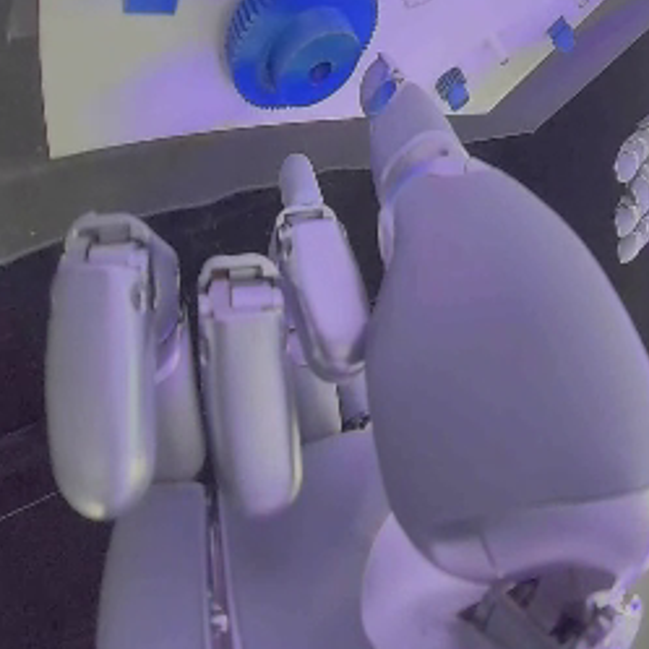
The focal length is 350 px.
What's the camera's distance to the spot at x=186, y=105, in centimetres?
12.5 centimetres
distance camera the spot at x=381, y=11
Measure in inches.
4.9 inches
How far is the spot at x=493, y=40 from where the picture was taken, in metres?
0.189 metres
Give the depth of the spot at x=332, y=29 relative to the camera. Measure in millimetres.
99 millimetres
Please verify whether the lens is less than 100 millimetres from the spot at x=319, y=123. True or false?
False
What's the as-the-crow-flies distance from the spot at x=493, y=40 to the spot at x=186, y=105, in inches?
8.1 inches
